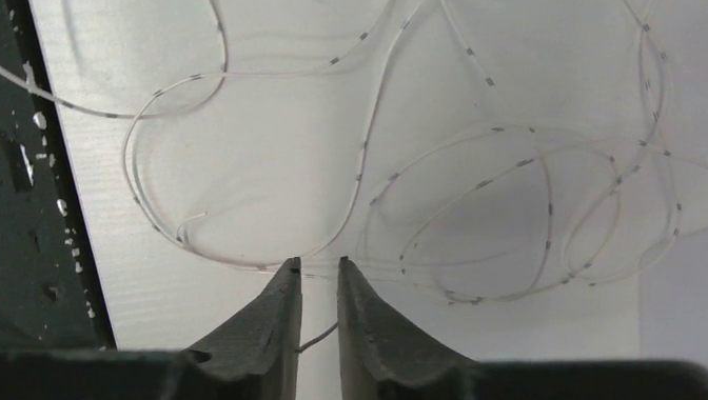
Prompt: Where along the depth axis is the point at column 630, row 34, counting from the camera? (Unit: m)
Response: Somewhere near 0.202 m.

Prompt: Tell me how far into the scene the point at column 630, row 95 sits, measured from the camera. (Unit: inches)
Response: The camera is 8.3 in from the point at column 630, row 95.

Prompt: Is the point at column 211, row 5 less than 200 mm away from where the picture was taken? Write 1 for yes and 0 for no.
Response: 1

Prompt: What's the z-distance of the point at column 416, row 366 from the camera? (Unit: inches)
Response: About 2.7 in.

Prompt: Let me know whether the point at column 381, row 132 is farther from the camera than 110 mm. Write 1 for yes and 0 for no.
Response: 1

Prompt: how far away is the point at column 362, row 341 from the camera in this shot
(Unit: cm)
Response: Looks like 8.3 cm.

